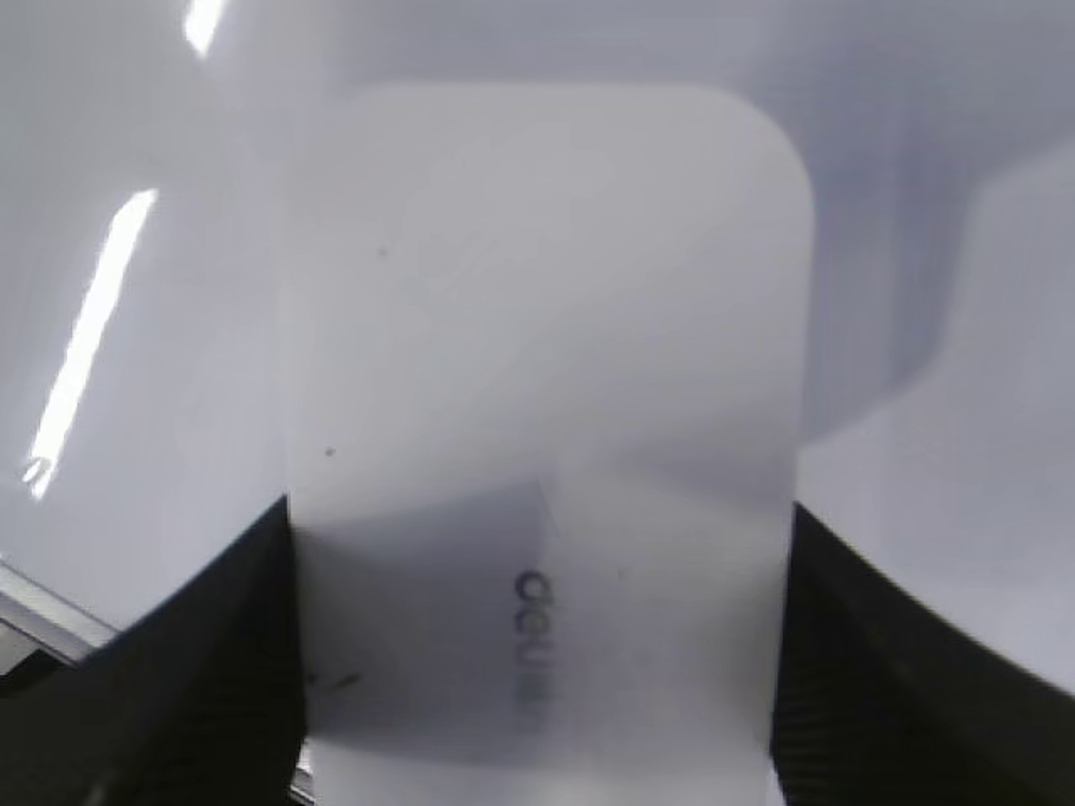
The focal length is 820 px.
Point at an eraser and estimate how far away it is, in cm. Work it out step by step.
Location: (540, 452)
Edge pixels: (295, 443), (795, 449)
Span in pixels = √((795 - 295)² + (449 - 443)²) = 500 px
Actual span ≈ 5.9 cm
Depth = focal length · actual span / span in pixels = 820 · 5.9 / 500 = 9.7 cm
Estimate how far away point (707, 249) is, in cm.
9.2
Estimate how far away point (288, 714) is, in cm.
9.7
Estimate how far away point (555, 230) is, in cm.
9.1
